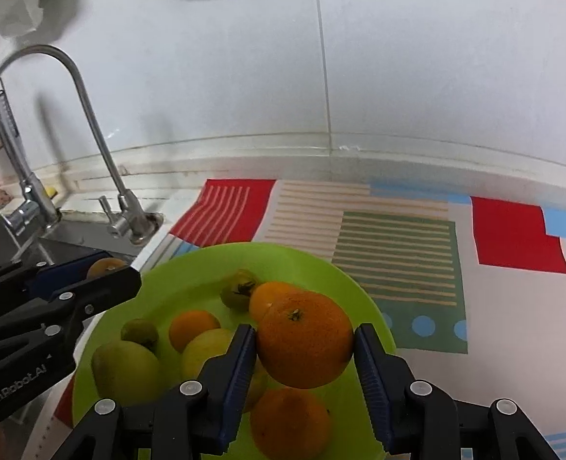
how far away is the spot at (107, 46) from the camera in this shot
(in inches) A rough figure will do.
Around 11 inches
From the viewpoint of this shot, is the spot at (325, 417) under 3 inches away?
No
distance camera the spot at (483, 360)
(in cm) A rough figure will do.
Around 15 centimetres
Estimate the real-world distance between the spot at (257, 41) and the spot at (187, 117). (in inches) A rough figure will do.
Around 5 inches
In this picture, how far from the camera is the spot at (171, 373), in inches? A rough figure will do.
Around 7 inches
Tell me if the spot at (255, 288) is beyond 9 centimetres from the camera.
Yes
